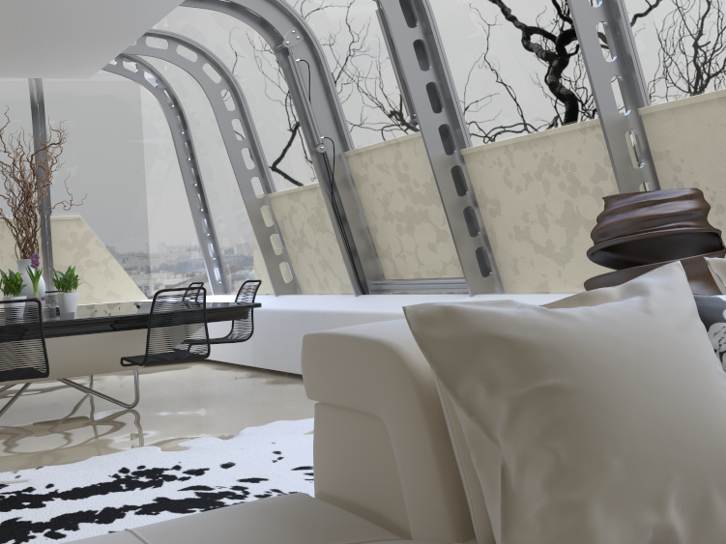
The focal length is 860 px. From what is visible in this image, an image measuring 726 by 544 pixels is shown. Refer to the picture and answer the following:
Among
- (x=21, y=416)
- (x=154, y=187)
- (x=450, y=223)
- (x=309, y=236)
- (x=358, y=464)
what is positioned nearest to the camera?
(x=358, y=464)

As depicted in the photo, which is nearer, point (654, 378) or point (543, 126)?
point (654, 378)

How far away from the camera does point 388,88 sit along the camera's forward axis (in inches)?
251

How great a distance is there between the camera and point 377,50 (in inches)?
249

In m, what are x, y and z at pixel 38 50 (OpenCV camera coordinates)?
(-2.66, -1.81, 7.06)

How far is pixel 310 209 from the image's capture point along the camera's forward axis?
7.85 metres

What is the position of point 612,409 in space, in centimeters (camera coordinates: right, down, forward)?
(40, 22, 136)

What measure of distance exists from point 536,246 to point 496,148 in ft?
2.28

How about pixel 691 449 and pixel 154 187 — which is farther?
pixel 154 187

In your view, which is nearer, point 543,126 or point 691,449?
point 691,449

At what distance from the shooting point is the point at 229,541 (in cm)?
166

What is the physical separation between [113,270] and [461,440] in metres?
8.80

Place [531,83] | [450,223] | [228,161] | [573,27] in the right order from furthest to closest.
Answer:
[228,161], [450,223], [531,83], [573,27]

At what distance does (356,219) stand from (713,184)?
338cm

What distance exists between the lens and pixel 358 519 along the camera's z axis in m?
1.80

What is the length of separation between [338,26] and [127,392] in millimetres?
3627

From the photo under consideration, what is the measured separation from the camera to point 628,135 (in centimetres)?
463

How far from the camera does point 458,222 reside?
19.2ft

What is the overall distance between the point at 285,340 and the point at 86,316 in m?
2.36

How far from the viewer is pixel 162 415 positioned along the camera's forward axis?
20.3 feet

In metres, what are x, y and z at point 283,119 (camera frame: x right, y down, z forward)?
(-0.72, -1.40, 7.82)

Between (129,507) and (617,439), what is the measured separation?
289 cm

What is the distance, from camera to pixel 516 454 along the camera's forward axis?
4.59ft
